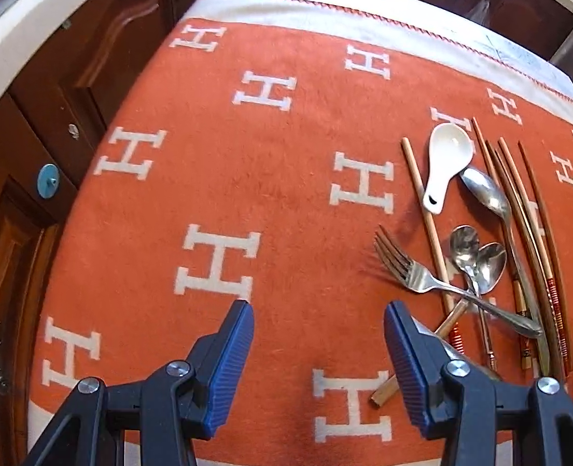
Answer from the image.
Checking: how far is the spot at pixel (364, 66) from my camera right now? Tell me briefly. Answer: That's 27.3 cm.
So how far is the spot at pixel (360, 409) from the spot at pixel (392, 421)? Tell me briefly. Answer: They're about 2.3 cm apart.
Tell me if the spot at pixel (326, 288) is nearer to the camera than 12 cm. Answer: no
